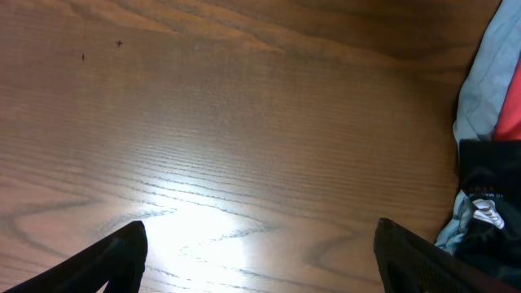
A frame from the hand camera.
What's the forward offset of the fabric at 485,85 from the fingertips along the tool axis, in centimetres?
Roughly 19.5 cm.

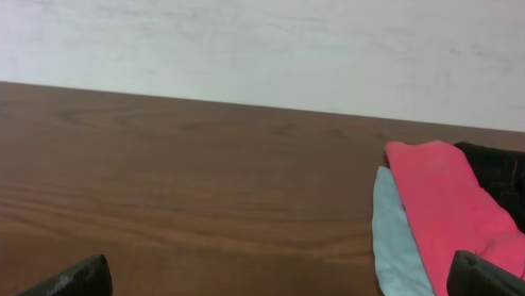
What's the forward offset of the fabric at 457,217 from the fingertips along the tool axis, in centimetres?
Roughly 23.6 cm.

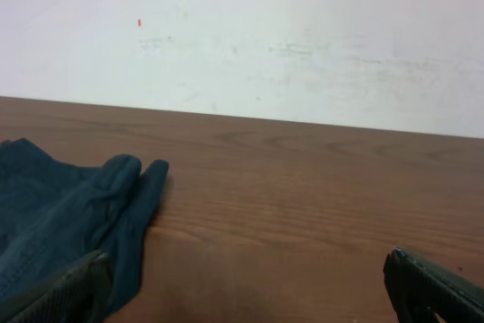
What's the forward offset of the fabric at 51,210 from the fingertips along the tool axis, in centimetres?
Roughly 13.7 cm.

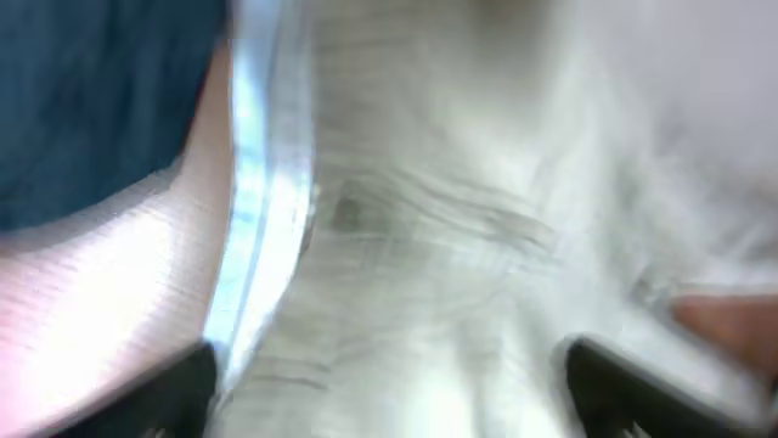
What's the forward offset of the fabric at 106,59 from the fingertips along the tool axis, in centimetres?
Roughly 9.0 cm.

